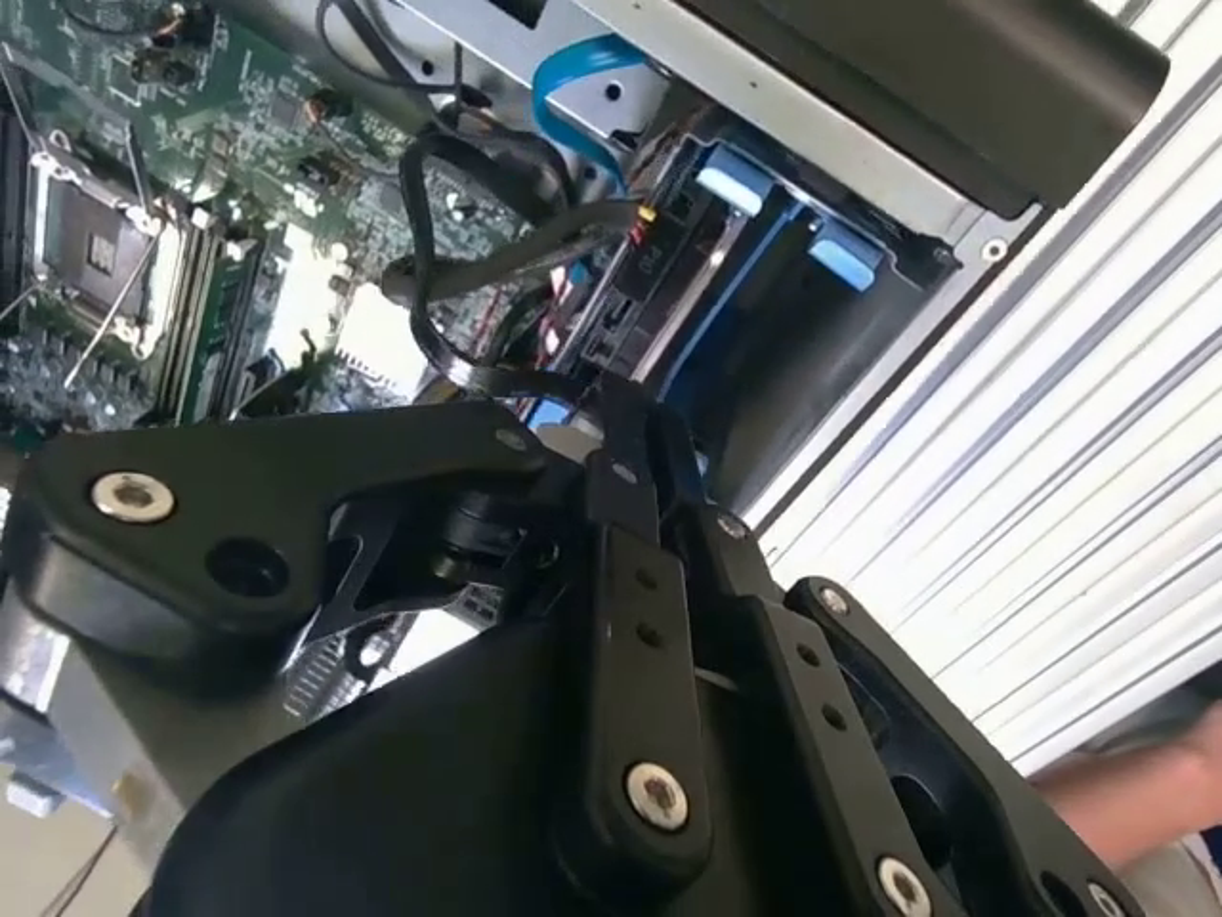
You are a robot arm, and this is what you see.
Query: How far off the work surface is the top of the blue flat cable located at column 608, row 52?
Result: Its top is 17.1 centimeters up.
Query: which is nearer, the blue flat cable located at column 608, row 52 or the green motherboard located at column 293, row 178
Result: Pretty sure it's the blue flat cable.
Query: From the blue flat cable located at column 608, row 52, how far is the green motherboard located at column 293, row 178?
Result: roughly 23.5 centimeters
